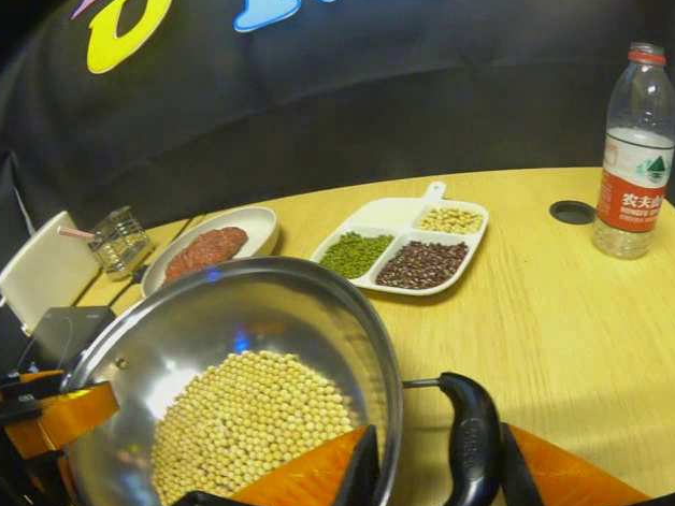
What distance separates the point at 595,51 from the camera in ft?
1.050

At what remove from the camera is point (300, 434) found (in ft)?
0.606

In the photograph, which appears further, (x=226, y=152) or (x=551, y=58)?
(x=226, y=152)

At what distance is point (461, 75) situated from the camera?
42.4cm

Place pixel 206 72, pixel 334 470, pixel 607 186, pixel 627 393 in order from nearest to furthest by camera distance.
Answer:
pixel 334 470
pixel 627 393
pixel 607 186
pixel 206 72

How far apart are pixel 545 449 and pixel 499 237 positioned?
27.6 centimetres

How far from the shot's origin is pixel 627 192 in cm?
20.8

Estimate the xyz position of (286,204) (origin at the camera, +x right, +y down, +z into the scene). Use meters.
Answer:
(-0.087, -0.090, 0.569)

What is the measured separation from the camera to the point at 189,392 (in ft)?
0.786

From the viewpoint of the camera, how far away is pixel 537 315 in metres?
0.222

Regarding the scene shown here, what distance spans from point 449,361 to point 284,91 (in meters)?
0.516

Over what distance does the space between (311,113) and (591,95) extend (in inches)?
17.20

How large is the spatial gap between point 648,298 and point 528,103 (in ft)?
1.225

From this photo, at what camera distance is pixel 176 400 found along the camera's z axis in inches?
9.32

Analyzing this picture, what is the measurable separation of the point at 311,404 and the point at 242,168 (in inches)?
20.83

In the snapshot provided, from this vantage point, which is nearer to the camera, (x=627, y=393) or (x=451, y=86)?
(x=627, y=393)

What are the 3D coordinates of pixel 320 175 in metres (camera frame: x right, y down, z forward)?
(-0.034, -0.151, 0.590)

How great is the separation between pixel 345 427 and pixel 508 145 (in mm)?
487

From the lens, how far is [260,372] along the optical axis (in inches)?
9.30

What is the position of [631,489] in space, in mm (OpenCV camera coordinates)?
(80, 80, 50)

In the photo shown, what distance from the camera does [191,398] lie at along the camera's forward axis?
23.4 cm

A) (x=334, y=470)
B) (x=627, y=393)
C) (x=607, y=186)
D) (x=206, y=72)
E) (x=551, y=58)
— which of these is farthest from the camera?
(x=206, y=72)

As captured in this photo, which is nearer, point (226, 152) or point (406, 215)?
point (406, 215)
